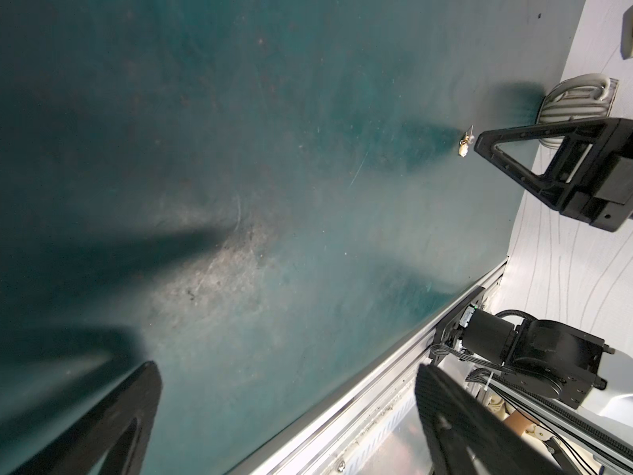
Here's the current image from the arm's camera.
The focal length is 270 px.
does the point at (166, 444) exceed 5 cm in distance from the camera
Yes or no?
Yes
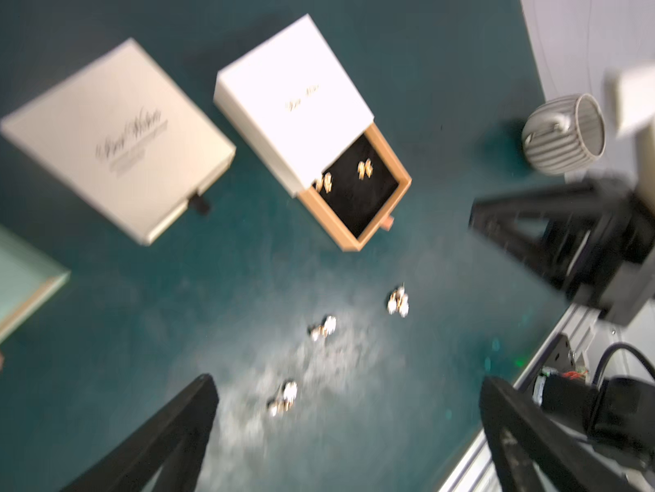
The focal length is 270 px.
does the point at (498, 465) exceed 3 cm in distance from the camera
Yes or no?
Yes
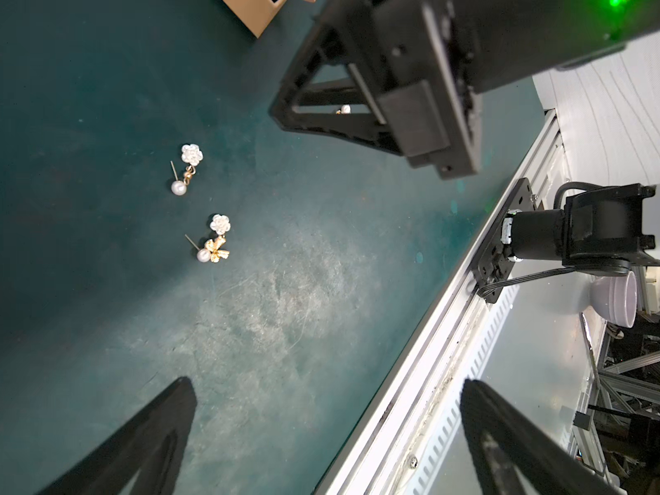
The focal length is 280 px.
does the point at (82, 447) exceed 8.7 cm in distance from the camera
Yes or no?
Yes
